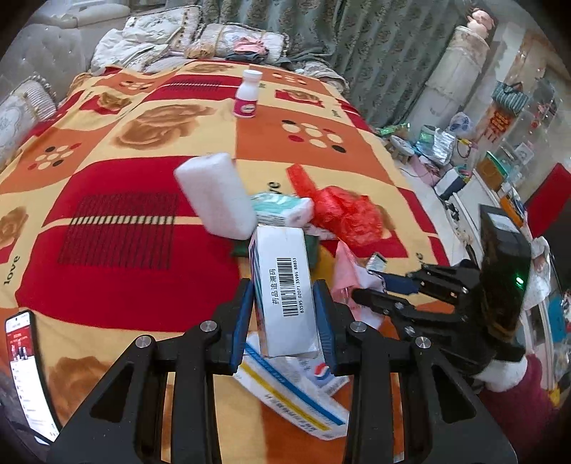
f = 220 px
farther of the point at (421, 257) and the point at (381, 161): the point at (381, 161)
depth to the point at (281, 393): 14 cm
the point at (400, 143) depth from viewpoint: 165 cm
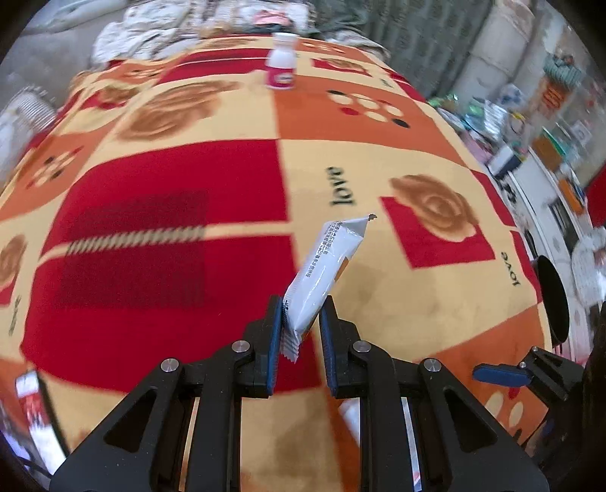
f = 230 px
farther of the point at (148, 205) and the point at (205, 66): the point at (205, 66)
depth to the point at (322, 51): 55 cm
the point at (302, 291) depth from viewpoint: 11 cm
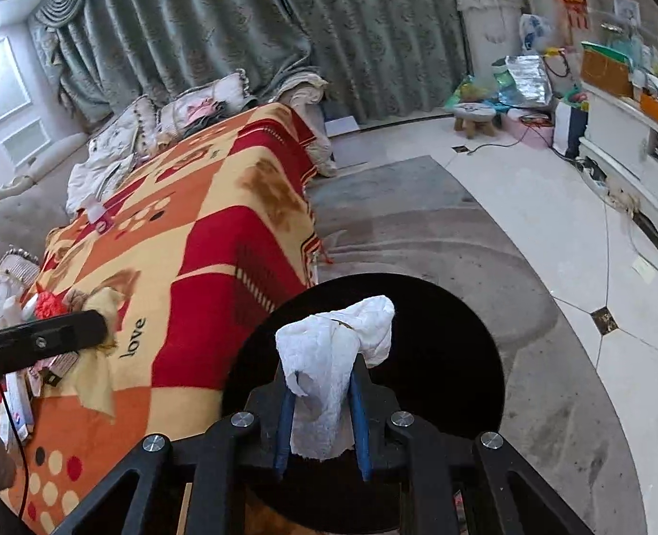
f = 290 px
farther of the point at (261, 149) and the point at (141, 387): the point at (261, 149)
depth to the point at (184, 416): 18 cm
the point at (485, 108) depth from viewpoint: 136 cm
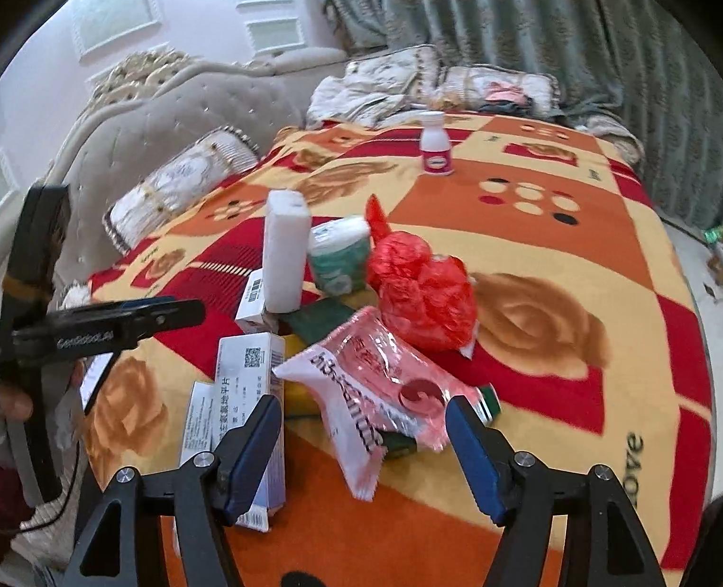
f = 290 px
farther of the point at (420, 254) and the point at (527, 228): the point at (527, 228)
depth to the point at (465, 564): 10 cm
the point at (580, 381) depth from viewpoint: 16 cm
